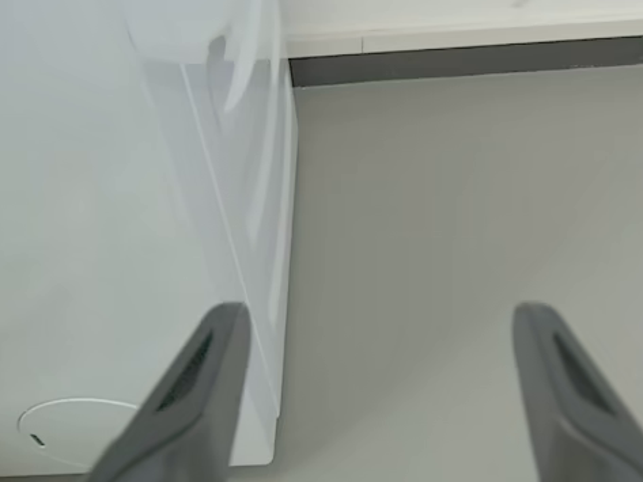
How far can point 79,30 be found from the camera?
0.863 feet

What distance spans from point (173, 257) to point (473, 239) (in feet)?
1.419

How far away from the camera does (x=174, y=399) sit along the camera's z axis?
0.296 feet

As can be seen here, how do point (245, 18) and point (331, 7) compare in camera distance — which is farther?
point (331, 7)

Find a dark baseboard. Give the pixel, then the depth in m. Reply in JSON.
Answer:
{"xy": [539, 54], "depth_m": 0.904}

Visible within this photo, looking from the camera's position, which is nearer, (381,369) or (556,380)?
(556,380)

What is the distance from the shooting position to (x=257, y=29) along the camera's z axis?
2.013 feet

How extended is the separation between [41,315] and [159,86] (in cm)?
16.5

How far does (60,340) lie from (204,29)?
0.200 meters

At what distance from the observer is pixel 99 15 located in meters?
0.259

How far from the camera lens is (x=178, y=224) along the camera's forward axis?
0.335 metres

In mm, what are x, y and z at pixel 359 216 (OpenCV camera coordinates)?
(43, -29, 756)

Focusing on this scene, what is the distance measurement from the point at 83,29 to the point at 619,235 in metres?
0.597

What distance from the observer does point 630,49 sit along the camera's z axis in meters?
0.890

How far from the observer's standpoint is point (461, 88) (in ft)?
3.020

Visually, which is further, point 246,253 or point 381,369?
point 381,369

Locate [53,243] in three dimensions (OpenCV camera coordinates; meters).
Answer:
(-0.134, 0.001, 0.343)

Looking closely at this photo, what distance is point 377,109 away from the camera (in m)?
0.904
